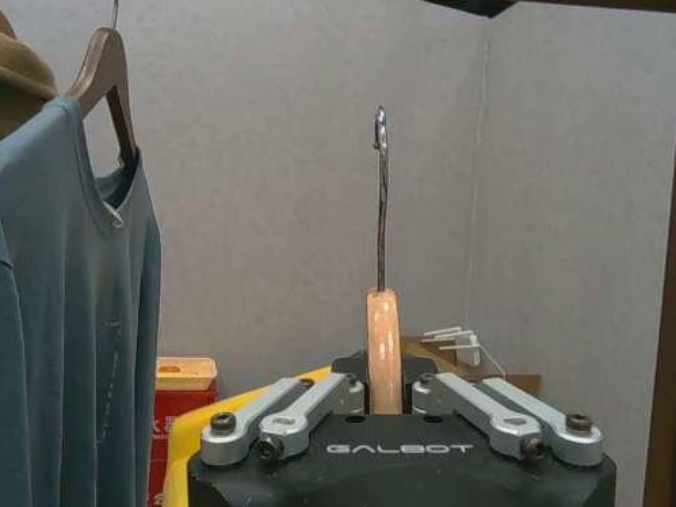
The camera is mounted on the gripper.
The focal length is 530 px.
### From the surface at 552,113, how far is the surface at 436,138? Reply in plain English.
Taking depth into account, the surface at 552,113 and the surface at 436,138 are 0.44 meters apart.

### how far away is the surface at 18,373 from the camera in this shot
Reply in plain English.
The surface at 18,373 lies at roughly 0.25 meters from the camera.

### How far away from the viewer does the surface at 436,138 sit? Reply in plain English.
The scene depth at the surface at 436,138 is 1.87 meters.

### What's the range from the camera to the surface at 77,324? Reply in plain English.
Looking through the camera, the surface at 77,324 is about 0.37 meters away.

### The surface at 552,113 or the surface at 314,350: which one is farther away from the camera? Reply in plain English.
Of the pair the surface at 552,113 and the surface at 314,350, the one farther out is the surface at 314,350.

